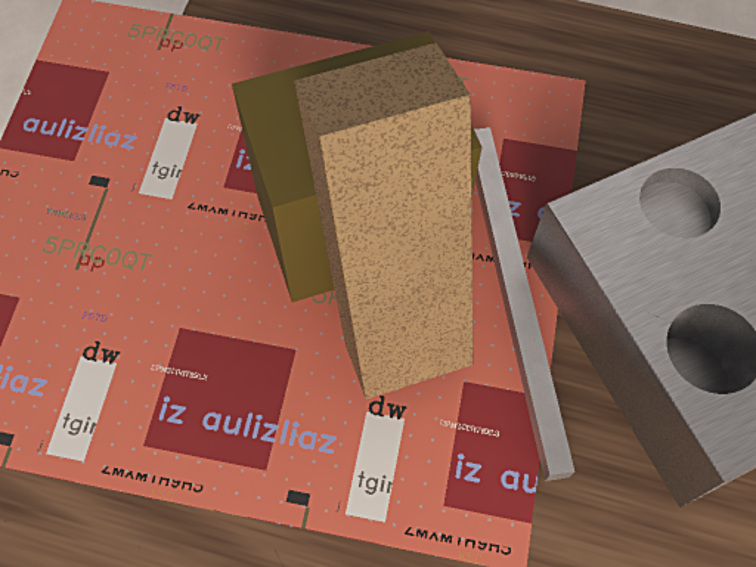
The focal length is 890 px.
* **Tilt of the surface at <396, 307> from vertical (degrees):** 17
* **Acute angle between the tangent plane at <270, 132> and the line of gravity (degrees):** 90
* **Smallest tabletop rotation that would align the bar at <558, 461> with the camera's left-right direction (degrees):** 81
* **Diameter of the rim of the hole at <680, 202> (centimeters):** 4.3
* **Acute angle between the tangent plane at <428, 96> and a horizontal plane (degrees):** 17
